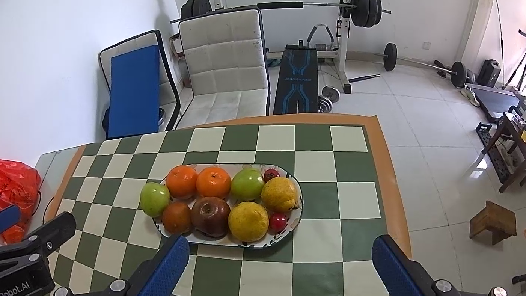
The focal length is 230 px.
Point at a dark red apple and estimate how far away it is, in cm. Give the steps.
Location: (209, 211)
Edge pixels: (207, 235), (212, 196)
Apparent size = sqrt((212 - 207)**2 + (235 - 196)**2) = 39 px
Actual size ~ 6.1 cm
Depth = focal length * actual size / apparent size = 230 * 6.1 / 39 = 36.0 cm
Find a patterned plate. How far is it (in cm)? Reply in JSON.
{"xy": [229, 167], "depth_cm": 43.0}
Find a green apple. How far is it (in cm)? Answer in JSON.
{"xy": [154, 198], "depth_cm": 34.6}
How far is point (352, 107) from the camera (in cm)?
164.0
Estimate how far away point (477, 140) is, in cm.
141.1
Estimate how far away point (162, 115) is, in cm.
104.2
